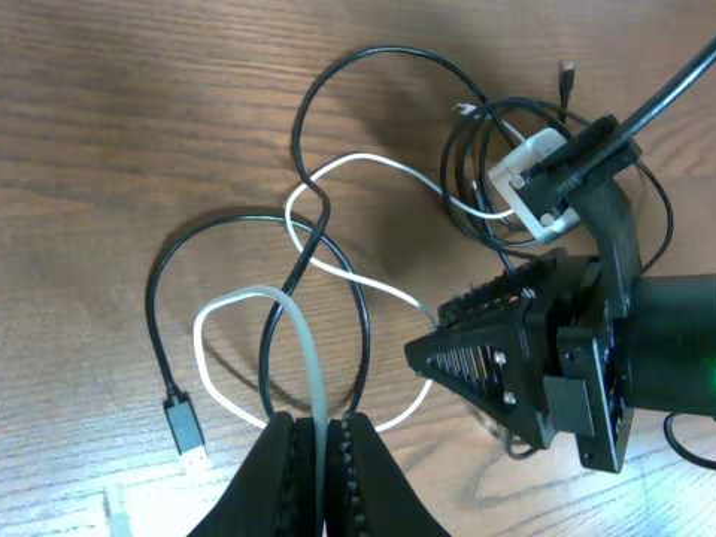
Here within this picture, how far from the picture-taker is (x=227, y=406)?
0.277 meters

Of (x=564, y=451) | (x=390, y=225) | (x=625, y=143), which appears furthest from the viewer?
(x=564, y=451)

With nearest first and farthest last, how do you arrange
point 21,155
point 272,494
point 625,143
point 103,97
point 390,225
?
point 272,494
point 625,143
point 21,155
point 103,97
point 390,225

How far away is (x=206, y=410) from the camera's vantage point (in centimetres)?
27.2

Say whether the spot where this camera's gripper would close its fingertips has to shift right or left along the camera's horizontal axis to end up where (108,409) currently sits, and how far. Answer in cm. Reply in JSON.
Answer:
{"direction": "left", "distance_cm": 12.4}

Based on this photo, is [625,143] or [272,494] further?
[625,143]

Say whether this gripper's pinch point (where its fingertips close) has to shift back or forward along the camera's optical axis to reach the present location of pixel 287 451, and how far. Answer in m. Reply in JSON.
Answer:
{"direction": "back", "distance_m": 0.017}

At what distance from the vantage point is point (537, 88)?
17.65 inches

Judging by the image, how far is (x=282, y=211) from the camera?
0.311 metres

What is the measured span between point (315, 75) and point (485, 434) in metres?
0.289

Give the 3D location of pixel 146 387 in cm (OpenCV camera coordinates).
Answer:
(-11.6, 6.5, 25.7)

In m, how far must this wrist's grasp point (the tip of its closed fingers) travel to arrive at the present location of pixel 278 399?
0.208

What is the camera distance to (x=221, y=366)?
0.916ft

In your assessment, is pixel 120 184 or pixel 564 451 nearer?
pixel 120 184

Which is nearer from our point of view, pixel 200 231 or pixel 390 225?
pixel 200 231

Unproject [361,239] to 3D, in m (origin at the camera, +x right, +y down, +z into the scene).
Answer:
(0.002, -0.020, 0.337)

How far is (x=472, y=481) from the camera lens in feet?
1.170

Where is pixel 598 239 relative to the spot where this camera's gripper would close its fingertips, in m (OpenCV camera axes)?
(0.099, -0.045, 0.096)

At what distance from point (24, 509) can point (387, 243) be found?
25.9 centimetres

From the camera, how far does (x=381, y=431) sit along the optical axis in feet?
1.068

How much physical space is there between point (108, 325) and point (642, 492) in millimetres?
464

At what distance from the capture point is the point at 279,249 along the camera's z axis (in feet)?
1.004

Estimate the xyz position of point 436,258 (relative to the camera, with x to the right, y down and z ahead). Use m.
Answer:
(0.057, -0.007, 0.367)

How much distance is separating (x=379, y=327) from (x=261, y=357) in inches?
3.47

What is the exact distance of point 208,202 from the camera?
28.7 cm

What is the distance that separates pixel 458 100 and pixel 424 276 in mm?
151
